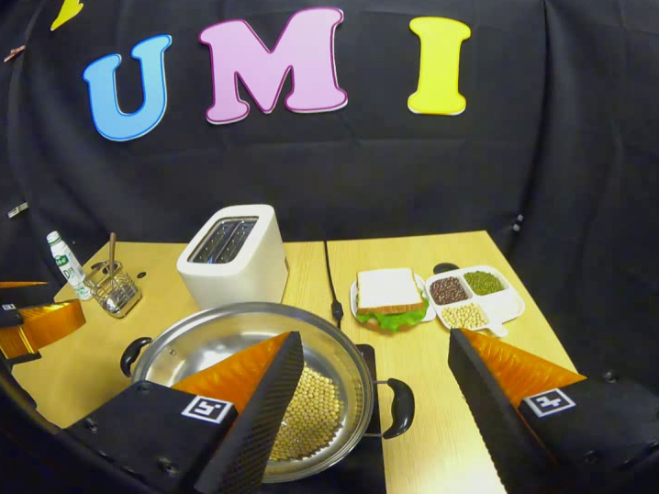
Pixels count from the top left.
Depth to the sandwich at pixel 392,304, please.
17.5 in.

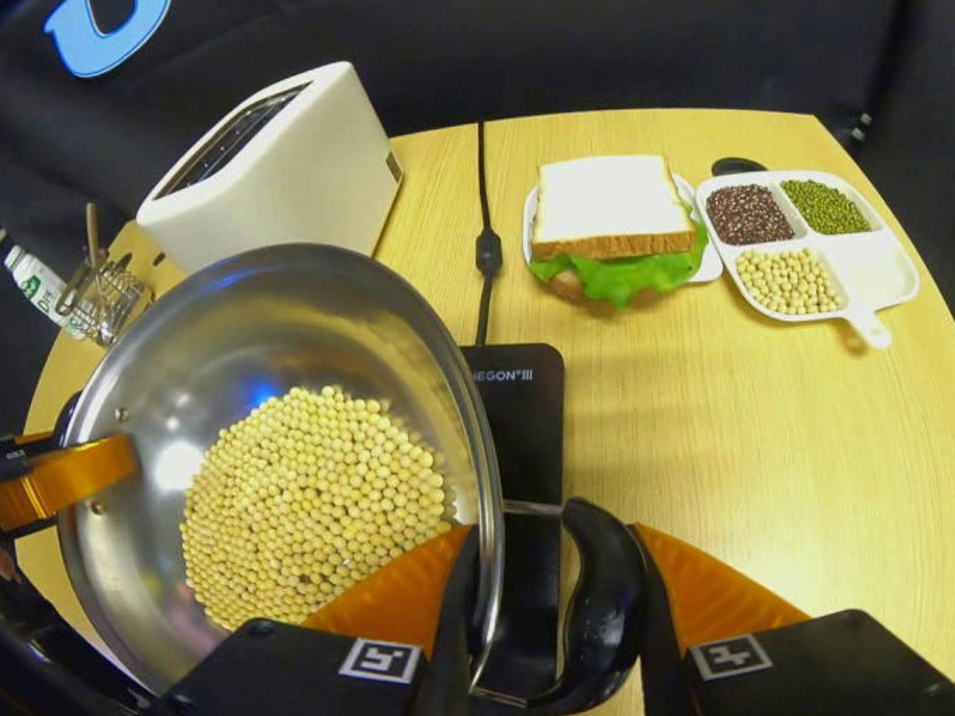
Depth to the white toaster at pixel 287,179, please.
9.6 in.

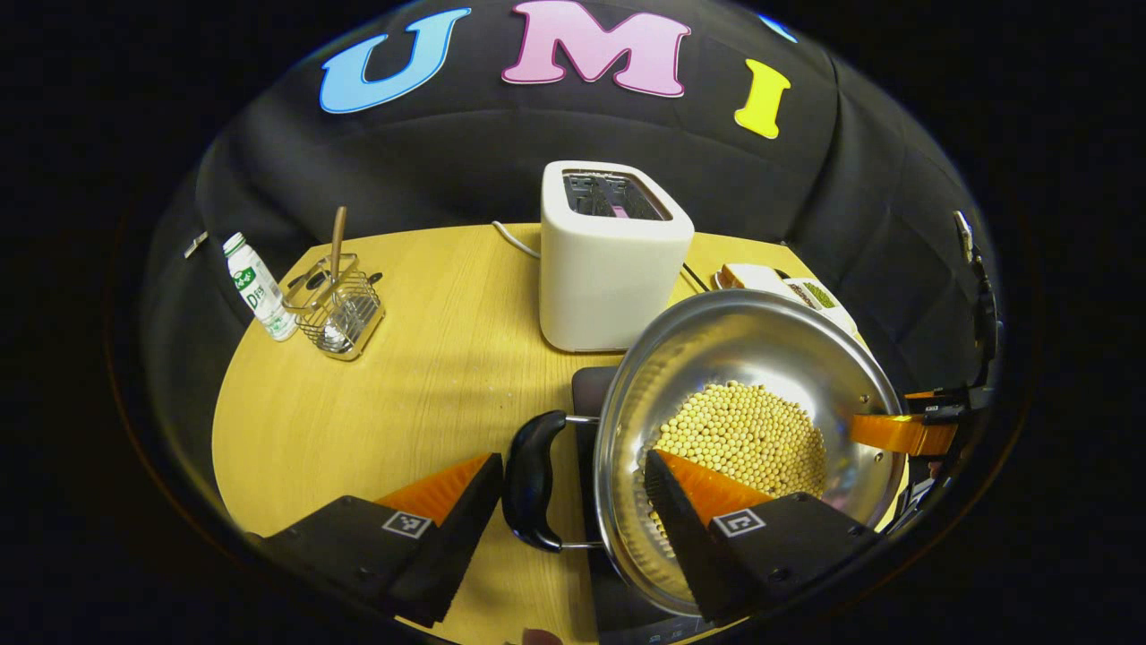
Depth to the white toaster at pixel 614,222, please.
7.6 in.

